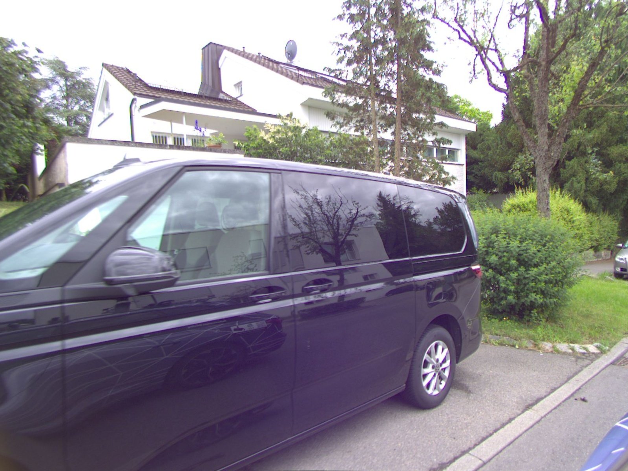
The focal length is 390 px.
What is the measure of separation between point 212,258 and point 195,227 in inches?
51.3

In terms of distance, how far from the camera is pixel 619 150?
17347 mm

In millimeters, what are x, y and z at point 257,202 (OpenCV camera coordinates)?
(-348, -194, 2391)

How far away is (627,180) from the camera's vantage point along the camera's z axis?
60.5 feet

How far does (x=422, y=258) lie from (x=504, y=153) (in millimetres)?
20088

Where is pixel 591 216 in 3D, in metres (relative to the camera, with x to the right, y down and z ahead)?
(12.48, -0.81, 17.47)

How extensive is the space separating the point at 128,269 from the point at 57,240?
53 centimetres

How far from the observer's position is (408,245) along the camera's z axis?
3.21 m

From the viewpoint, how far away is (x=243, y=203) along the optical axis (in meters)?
2.10

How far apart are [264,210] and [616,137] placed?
21.8 m

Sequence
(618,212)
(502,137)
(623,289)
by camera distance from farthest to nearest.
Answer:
1. (502,137)
2. (618,212)
3. (623,289)

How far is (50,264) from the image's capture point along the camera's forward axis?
59.4 inches

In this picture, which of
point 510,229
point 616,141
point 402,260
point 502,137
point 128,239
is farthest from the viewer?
point 502,137

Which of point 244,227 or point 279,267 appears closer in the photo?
point 244,227

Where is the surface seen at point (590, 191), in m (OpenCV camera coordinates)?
(12.58, -1.91, 17.64)

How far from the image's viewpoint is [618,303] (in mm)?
6831

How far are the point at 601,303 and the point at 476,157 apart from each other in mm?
21182

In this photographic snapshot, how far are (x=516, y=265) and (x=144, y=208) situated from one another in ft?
16.9

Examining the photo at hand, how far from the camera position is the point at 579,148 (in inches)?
726

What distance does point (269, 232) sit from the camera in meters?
2.25

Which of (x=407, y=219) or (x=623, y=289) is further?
(x=623, y=289)

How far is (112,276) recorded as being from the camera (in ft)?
10.3

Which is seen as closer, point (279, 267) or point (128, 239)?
point (128, 239)
